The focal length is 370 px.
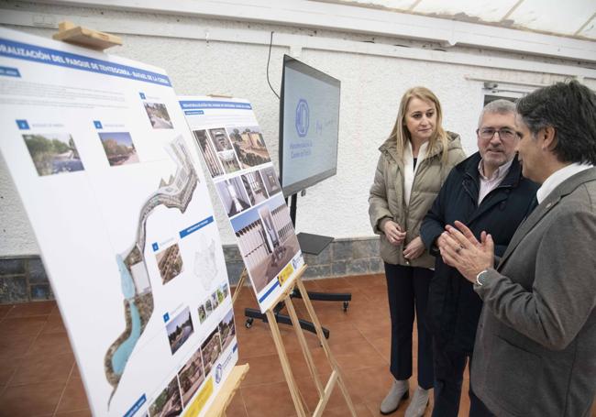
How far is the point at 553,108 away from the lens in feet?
3.10

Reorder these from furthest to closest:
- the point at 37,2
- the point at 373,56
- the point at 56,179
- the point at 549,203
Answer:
the point at 373,56, the point at 37,2, the point at 549,203, the point at 56,179

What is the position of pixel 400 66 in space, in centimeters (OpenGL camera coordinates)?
(100, 139, -359)

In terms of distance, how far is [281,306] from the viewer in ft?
10.0

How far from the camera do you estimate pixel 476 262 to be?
44.3 inches

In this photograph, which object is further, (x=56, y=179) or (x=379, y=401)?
(x=379, y=401)

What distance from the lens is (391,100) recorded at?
3639mm

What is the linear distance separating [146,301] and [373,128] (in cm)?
318

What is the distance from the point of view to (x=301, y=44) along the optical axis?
3.19 metres

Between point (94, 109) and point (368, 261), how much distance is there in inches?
132

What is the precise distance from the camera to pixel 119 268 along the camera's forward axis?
0.77 metres

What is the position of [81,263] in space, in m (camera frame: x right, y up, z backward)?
(-0.41, -0.10, -0.69)

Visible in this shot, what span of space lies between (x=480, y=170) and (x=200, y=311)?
1193 millimetres

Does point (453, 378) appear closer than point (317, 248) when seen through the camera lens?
Yes

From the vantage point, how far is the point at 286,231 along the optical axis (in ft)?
5.49

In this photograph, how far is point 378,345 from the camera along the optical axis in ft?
8.55

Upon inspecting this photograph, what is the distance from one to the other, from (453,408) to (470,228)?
2.62 feet

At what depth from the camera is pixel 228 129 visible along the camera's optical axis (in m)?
1.44

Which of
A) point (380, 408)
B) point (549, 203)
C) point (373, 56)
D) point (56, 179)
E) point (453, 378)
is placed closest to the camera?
point (56, 179)

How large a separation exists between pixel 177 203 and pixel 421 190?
1191mm

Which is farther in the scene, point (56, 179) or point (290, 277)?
point (290, 277)

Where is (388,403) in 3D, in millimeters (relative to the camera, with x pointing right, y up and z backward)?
(482, -1042, -1957)

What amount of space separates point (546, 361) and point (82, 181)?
1.22 meters
